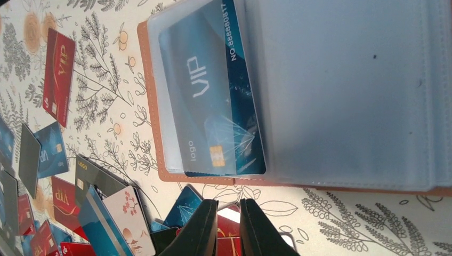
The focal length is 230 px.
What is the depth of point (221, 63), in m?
0.112
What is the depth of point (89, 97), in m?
0.199
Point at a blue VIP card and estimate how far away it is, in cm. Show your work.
Location: (52, 159)
Opposite edges: (45, 127), (53, 175)
Size in pixels = sqrt((53 - 45)^2 + (175 - 127)^2) = 49 px
Actual size: about 5.4 cm
Depth = focal length * actual size / size in pixels = 230 * 5.4 / 49 = 25.3 cm
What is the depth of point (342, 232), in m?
0.102
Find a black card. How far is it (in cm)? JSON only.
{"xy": [30, 146], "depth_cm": 27.8}
